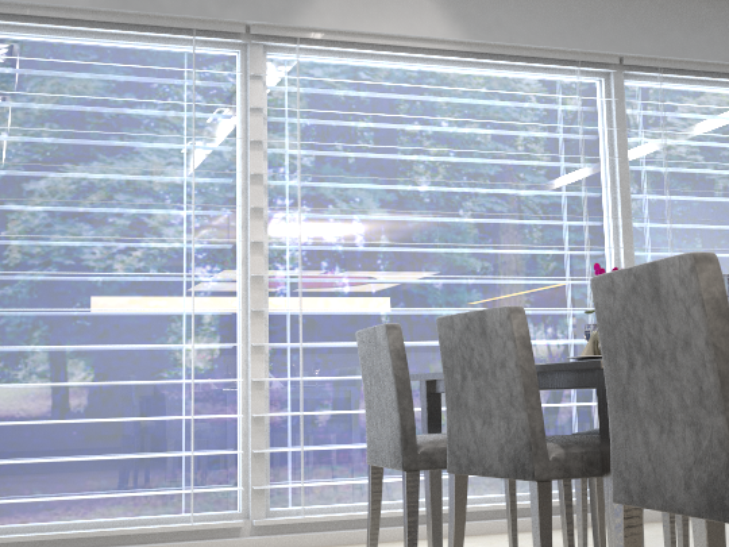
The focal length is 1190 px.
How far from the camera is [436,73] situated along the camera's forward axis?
5340 millimetres

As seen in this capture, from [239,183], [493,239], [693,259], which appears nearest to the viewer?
[693,259]

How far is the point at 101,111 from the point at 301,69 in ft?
2.85

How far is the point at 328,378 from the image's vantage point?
16.1 ft

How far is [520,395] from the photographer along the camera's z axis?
103 inches

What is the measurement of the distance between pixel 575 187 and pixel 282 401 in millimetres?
1692

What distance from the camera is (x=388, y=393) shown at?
3189mm

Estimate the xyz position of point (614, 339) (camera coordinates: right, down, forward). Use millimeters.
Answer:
(413, 109, 1960)

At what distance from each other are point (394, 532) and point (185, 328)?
3.85ft

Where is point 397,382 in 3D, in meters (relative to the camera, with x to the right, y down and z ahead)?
(0.09, 0.28, 3.11)

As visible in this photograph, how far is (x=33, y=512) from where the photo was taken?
4629 mm

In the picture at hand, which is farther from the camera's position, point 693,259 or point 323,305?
point 323,305

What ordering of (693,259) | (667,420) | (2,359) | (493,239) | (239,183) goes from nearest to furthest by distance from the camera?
(693,259) → (667,420) → (2,359) → (239,183) → (493,239)

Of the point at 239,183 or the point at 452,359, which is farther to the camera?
the point at 239,183

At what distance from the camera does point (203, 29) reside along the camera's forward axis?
490cm

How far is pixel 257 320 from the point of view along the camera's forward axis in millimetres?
4887

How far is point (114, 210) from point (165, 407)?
0.81 metres

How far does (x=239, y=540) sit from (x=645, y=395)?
3074 millimetres

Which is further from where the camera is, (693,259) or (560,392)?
(560,392)

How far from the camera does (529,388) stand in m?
2.60

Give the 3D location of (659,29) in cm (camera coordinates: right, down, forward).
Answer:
(140, -116, 554)

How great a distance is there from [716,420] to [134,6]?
3.65 meters

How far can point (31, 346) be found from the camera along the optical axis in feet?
15.1
